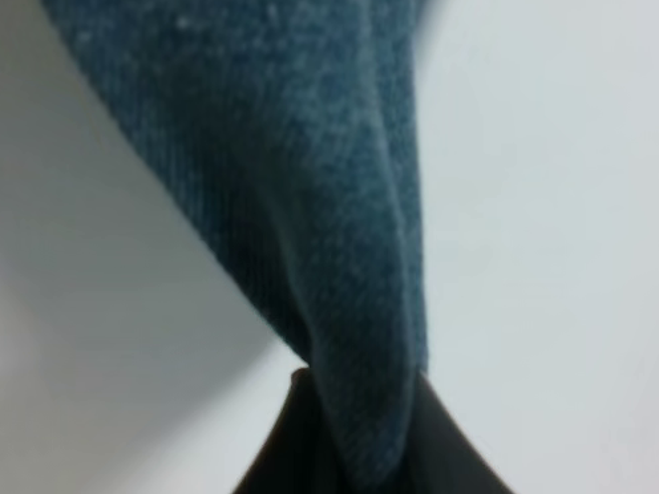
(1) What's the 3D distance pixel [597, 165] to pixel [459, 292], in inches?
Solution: Close to 2.4 in.
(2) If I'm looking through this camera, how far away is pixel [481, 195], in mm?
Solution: Pixel [481, 195] sits about 244 mm away.
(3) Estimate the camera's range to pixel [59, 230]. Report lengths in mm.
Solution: Somewhere near 194 mm.
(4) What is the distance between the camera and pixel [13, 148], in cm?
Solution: It's about 18.0 cm away.
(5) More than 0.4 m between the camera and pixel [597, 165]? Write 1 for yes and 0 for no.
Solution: 0
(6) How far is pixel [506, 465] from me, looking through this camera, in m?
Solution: Its depth is about 0.321 m.
